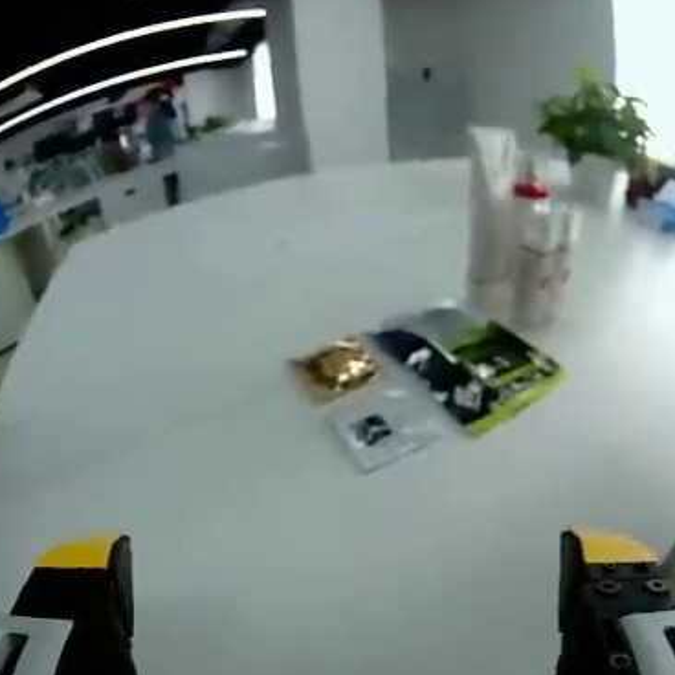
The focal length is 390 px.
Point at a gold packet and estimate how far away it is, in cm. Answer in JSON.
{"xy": [338, 369], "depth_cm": 32.9}
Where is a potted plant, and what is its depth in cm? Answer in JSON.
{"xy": [598, 123], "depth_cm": 65.9}
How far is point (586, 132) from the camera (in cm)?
69.1
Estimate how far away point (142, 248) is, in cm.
67.6
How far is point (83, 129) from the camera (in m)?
3.280
